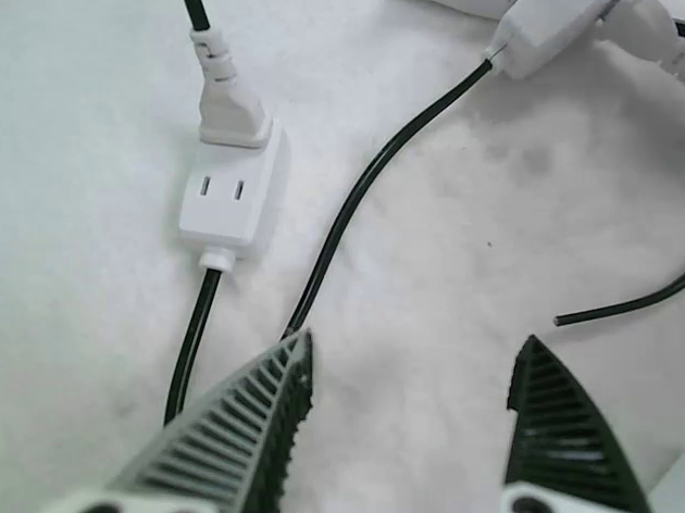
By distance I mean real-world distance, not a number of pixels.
- Can you measure point column 291, row 227 to point column 261, row 88?
- Roughly 5.3 cm
- Range to point column 478, row 160?
- Roughly 16.9 cm
- Which of point column 649, row 472 or point column 261, row 88 is the shorter distance from the camera?
- Point column 649, row 472
- In the actual world, point column 122, row 437 is how far from point column 649, row 472?
- Roughly 16.2 cm
- Quick one: depth of point column 58, row 497?
- Roughly 15.4 cm
- Let me know the depth of point column 291, row 227.
- Roughly 16.7 cm
- Tell me the distance from the camera to point column 670, row 176.
- Roughly 16.7 cm
- Tell me if point column 122, row 437 is beyond 30 cm from the camera. Write 1 for yes and 0 for no.
- 0
